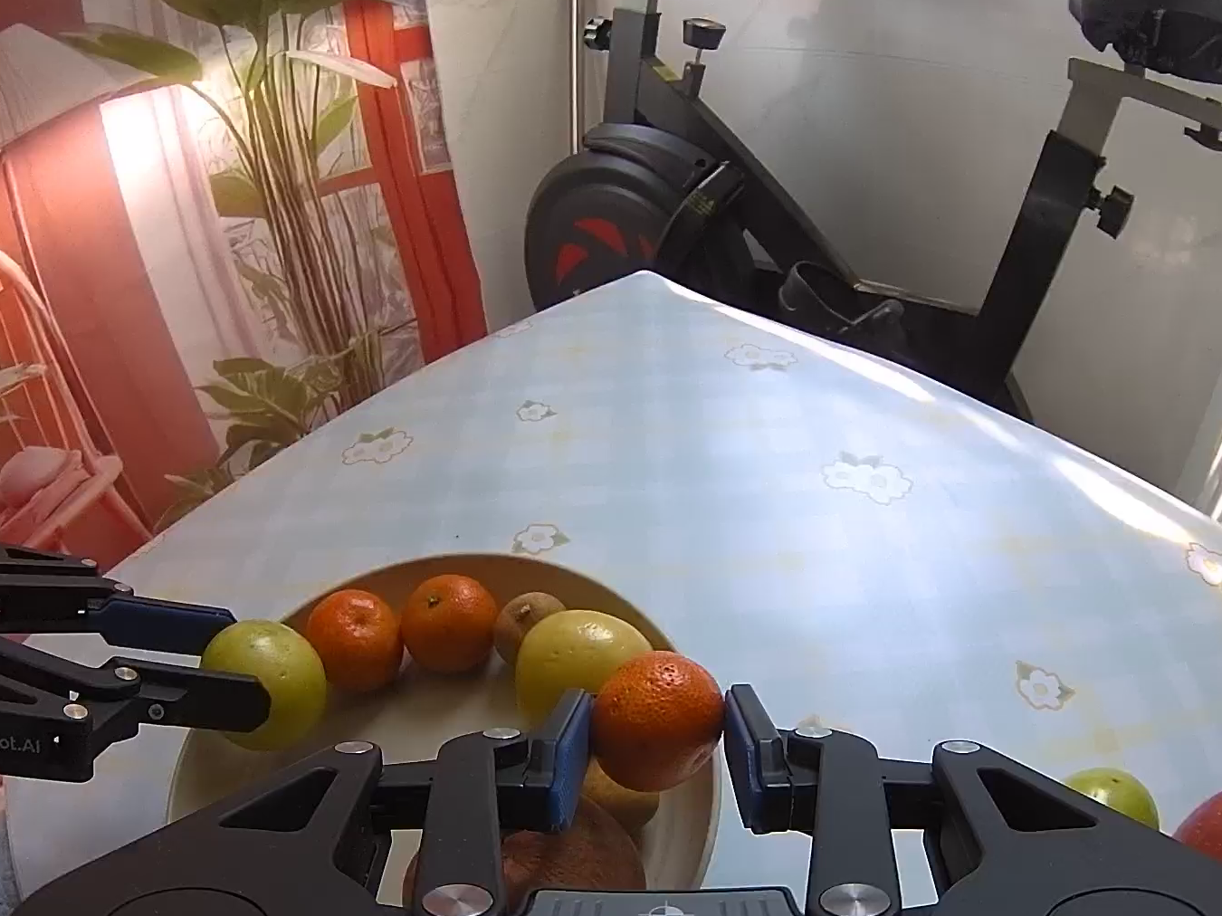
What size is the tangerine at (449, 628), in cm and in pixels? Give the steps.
True size: about 3.6 cm
Endpoints: (449, 575), (449, 672)
Size in pixels = 672 - 575 = 97 px
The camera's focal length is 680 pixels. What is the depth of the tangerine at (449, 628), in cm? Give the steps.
Distance from the camera = focal length * true size / size in pixels = 680 * 3.6 / 97 = 25.2 cm
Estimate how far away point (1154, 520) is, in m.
0.292
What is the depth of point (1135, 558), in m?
0.275
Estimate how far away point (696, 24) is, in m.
0.649
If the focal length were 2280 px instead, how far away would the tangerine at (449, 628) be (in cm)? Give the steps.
Distance from the camera = focal length * true size / size in pixels = 2280 * 3.6 / 97 = 84.6 cm
